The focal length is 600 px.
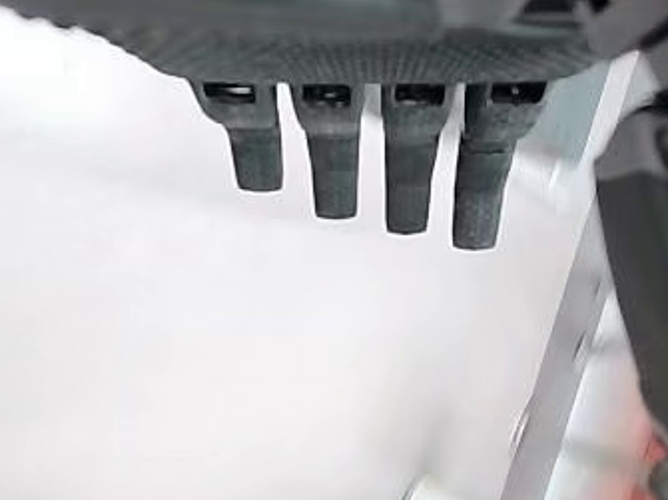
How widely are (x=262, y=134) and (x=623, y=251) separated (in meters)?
0.085

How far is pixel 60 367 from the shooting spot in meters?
0.857

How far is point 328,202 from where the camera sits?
18.7 centimetres

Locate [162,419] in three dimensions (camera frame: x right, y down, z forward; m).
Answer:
(-0.296, 0.294, 1.047)

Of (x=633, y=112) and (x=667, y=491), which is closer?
(x=633, y=112)

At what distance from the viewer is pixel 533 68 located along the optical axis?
0.077 meters

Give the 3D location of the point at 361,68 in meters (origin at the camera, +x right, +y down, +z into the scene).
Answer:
(0.004, -0.024, 0.081)

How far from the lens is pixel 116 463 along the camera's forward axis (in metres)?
0.989

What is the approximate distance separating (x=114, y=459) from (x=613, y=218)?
1.043 meters

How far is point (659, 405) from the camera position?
8.9 centimetres

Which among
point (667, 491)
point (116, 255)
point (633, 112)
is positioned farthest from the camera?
point (116, 255)

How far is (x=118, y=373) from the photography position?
944 mm

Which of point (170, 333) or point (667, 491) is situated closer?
point (667, 491)

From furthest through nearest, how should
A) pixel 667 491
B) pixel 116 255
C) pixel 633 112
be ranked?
pixel 116 255, pixel 667 491, pixel 633 112

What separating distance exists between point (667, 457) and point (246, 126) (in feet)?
0.332

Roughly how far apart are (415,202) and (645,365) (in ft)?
0.298

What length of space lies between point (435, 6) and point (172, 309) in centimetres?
98.4

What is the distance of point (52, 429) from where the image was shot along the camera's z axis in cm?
87.4

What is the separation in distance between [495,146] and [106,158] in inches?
30.87

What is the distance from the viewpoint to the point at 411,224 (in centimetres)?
18.5

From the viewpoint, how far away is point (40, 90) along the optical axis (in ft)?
2.402

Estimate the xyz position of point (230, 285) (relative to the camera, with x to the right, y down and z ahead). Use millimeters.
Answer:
(-186, 64, 1095)
